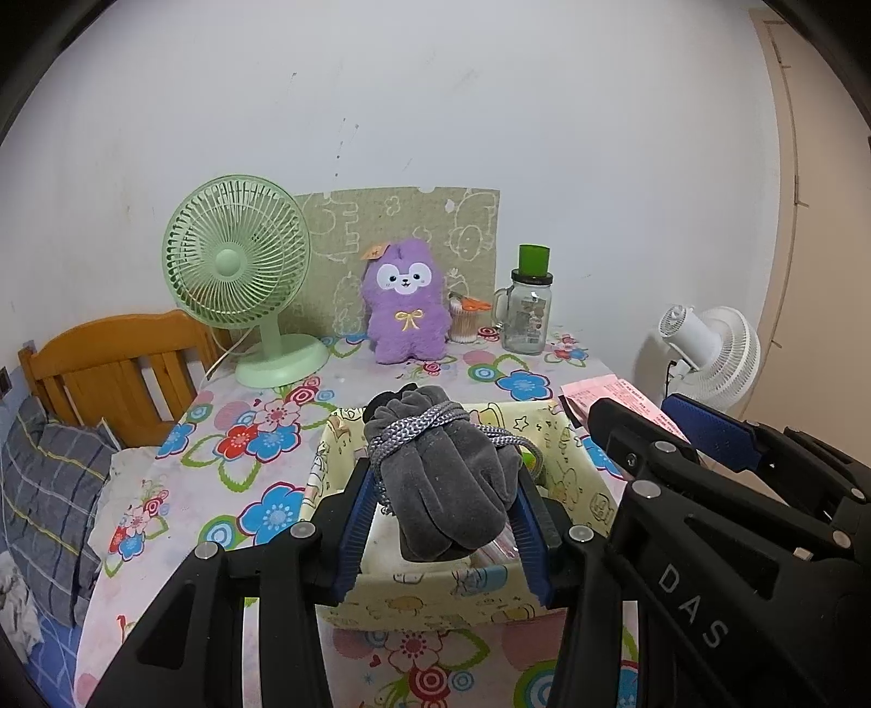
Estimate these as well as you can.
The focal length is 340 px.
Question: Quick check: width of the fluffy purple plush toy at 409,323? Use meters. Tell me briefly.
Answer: The fluffy purple plush toy at 409,323 measures 0.12 m across.

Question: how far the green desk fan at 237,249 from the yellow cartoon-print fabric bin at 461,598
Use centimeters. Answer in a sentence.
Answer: The direct distance between the green desk fan at 237,249 and the yellow cartoon-print fabric bin at 461,598 works out to 43 cm.

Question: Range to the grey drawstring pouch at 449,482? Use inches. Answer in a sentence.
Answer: In this image, the depth of the grey drawstring pouch at 449,482 is roughly 4 in.

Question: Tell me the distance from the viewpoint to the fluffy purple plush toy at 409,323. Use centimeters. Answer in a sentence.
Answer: The fluffy purple plush toy at 409,323 has a depth from the camera of 54 cm.

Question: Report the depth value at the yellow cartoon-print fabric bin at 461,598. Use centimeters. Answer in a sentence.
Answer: The range from the camera to the yellow cartoon-print fabric bin at 461,598 is 16 cm.

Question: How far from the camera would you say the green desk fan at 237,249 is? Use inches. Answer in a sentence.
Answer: The camera sees the green desk fan at 237,249 at a depth of 14 in.

